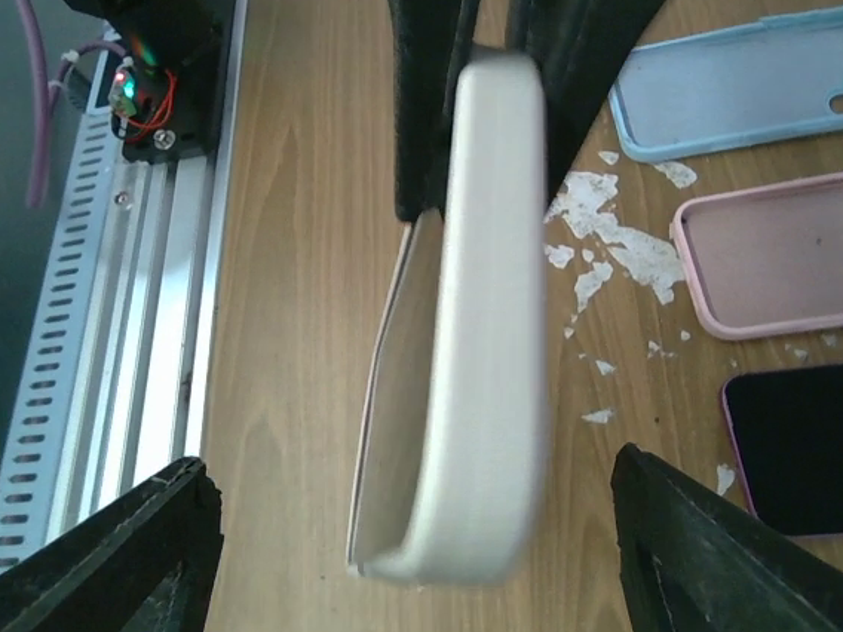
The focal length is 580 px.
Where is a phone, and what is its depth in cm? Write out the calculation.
Pixel: (808, 426)
Endpoints: (803, 369), (812, 535)
Apparent size = √((812 − 803)² + (535 − 369)²) = 166 px
True size ≈ 7.0 cm
Distance from the camera = focal length × true size ÷ apparent size = 580 × 7.0 ÷ 166 = 24.5 cm
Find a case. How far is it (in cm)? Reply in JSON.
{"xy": [778, 77], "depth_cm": 32.1}
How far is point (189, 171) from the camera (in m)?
0.397
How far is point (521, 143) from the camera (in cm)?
7.0
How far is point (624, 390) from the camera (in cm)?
28.0
